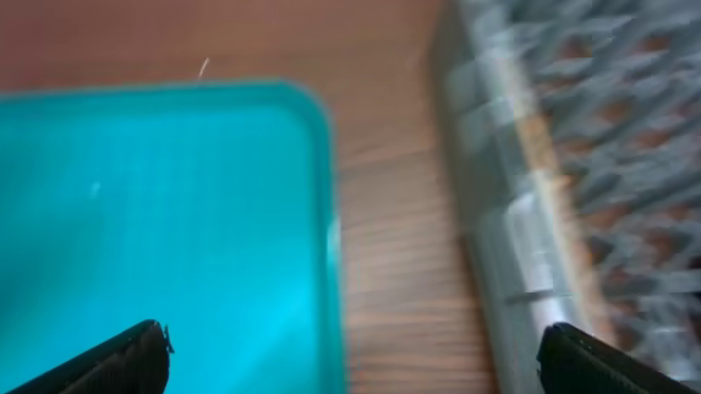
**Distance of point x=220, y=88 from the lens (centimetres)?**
30

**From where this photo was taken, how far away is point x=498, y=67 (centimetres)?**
20

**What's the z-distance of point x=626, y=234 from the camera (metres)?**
0.27

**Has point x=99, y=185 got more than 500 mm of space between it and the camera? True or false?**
false

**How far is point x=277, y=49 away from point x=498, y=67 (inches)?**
8

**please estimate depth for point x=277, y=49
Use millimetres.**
330

